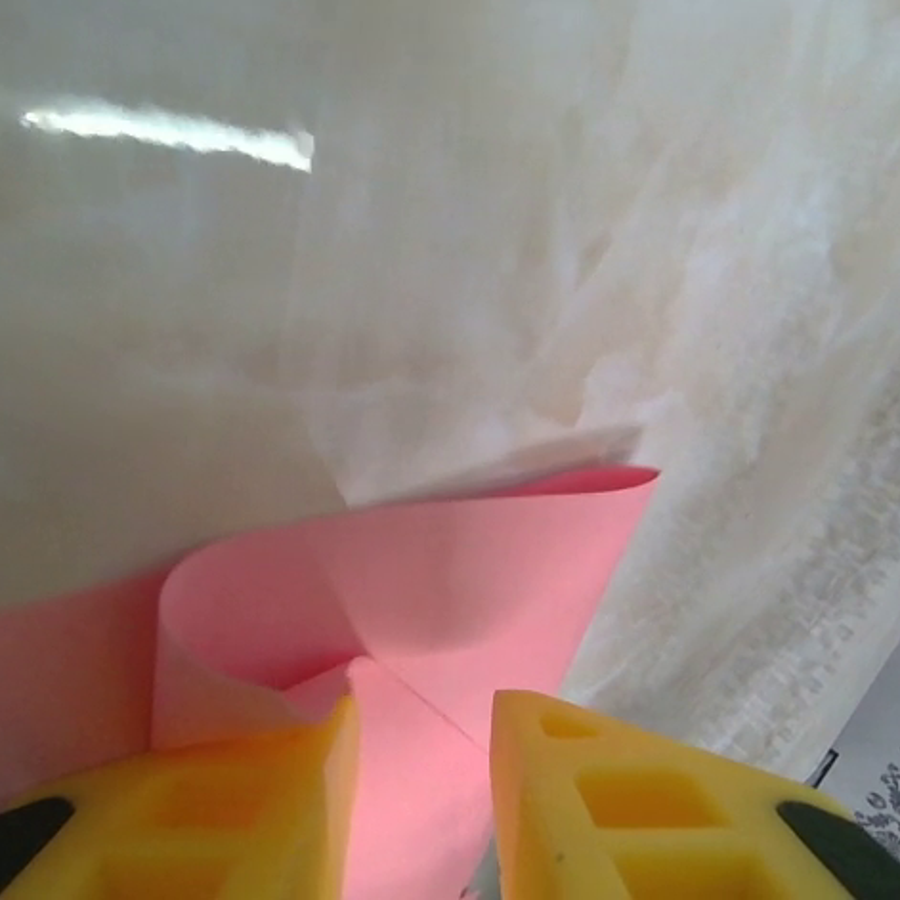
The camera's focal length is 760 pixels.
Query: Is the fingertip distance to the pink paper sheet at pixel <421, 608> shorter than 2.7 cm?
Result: yep
